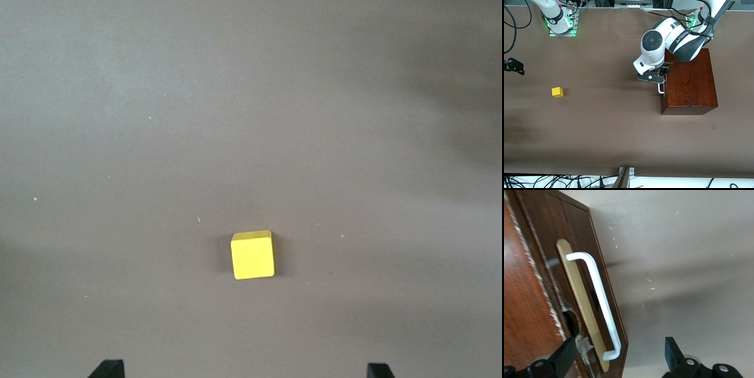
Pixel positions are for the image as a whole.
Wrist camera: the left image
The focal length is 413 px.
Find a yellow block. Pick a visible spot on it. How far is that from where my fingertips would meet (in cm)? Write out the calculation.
Where the fingertips would meet: at (250, 372), depth ≈ 16.4 cm
Yellow block: at (251, 254), depth ≈ 50.6 cm
Forward = object depth - fingertip depth = 50.6 - 16.4 = 34.2 cm
Right of the fingertips ≈ -2.0 cm
Down from the fingertips ≈ -2.1 cm
Total distance = √(forward² + right² + down²) = √(34.2² + (-2.0)² + (-2.1)²) = 34.3 cm
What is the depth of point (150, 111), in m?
0.523
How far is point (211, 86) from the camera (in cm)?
51.5
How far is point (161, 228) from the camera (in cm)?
55.3
